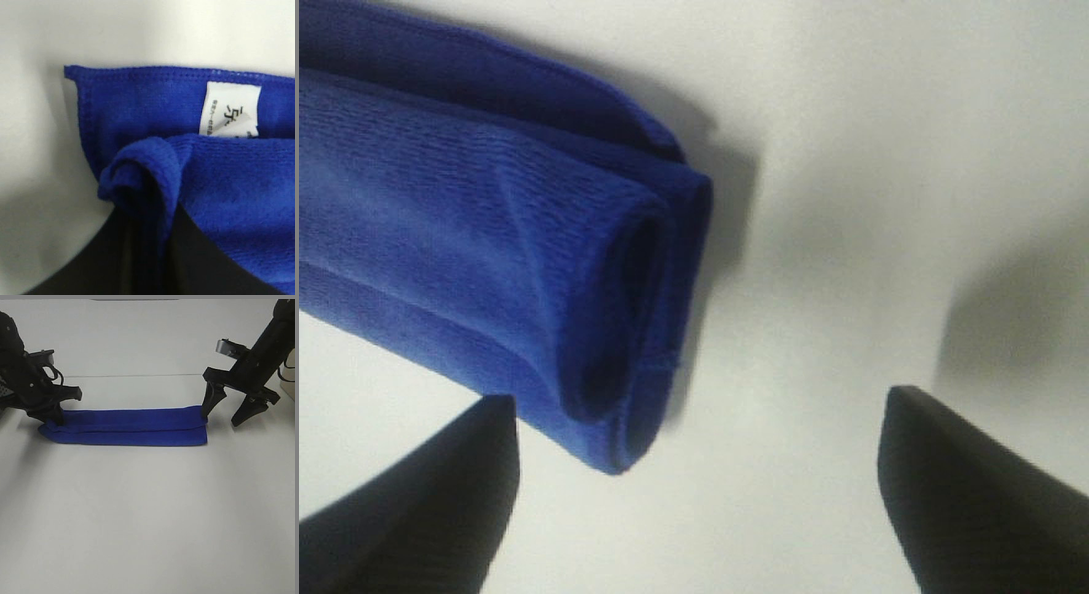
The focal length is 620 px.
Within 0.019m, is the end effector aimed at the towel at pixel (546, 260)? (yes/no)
No.

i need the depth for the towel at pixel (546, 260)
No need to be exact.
It's roughly 0.12m from the lens.

